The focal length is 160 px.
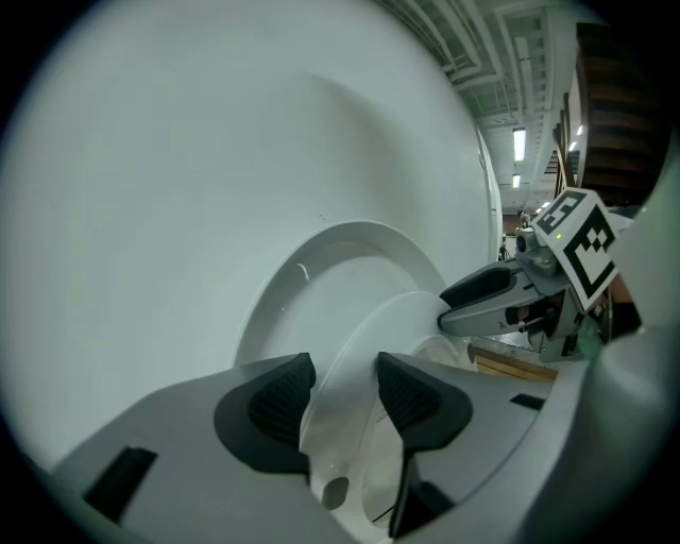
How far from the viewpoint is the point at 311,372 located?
0.310 feet

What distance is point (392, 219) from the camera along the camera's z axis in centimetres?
30.3

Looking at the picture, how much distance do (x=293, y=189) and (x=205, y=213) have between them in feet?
0.35

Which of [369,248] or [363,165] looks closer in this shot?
[369,248]

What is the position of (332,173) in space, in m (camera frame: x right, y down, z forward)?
(-0.016, -0.150, 0.219)

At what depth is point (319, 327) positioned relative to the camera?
0.17 meters

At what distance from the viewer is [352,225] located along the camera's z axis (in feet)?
0.55

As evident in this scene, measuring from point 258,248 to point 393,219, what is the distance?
0.830 feet

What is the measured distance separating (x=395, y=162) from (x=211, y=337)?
43.6cm

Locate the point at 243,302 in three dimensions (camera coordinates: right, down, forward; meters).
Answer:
(-0.104, 0.031, 0.152)

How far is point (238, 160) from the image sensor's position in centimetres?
14.5

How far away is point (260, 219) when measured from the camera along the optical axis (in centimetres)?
16.8

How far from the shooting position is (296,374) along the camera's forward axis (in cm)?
7.7

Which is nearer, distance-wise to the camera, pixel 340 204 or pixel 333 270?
pixel 333 270

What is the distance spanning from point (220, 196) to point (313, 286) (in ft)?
0.47

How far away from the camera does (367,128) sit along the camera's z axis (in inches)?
9.93

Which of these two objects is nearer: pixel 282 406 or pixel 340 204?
pixel 282 406
